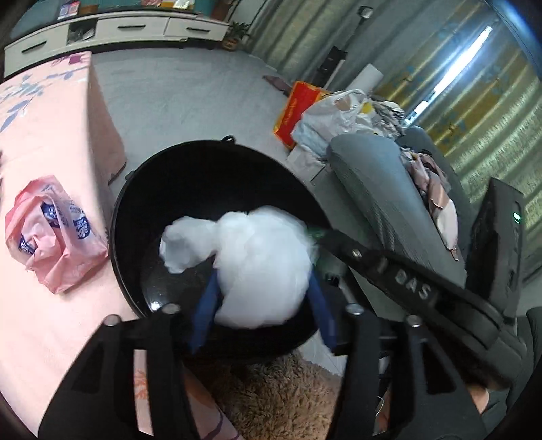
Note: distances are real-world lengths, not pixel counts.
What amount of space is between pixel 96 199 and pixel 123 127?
2.572 ft

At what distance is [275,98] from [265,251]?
1.643m

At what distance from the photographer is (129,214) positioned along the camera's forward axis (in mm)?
153

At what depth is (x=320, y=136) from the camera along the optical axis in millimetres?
818

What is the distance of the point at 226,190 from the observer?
0.264 m

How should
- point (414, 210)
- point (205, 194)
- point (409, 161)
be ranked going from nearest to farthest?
1. point (205, 194)
2. point (414, 210)
3. point (409, 161)

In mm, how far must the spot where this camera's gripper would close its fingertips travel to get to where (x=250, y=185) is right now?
159

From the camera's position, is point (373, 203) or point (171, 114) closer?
point (373, 203)

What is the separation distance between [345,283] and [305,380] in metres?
0.695

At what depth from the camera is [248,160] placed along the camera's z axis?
24.3cm

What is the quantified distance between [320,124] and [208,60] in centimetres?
131.4

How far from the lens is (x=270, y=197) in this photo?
27.4cm

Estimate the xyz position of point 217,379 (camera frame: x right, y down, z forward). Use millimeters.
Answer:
(-42, 149, 146)

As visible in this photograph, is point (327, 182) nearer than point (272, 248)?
No

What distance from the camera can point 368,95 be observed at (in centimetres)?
122.6

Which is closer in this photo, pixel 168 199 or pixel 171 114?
pixel 168 199

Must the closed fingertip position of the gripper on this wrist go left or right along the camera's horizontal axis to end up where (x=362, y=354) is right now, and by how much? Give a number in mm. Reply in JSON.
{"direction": "right", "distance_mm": 31}

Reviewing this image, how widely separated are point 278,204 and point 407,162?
76.8 centimetres

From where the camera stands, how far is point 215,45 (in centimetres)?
151.0

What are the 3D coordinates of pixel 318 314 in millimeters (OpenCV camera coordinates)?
(24, 41, 81)

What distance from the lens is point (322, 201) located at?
69.8 centimetres

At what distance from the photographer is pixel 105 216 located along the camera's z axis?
138mm

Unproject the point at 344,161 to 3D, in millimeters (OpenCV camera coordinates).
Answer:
(227, -160, 538)

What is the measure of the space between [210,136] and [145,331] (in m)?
0.927

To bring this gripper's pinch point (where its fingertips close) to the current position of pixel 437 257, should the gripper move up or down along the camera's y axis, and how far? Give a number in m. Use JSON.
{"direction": "down", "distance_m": 0.083}

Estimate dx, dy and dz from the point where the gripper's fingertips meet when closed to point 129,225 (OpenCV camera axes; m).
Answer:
(-0.116, -0.029, 0.024)

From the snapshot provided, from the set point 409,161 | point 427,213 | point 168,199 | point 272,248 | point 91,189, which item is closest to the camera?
point 272,248
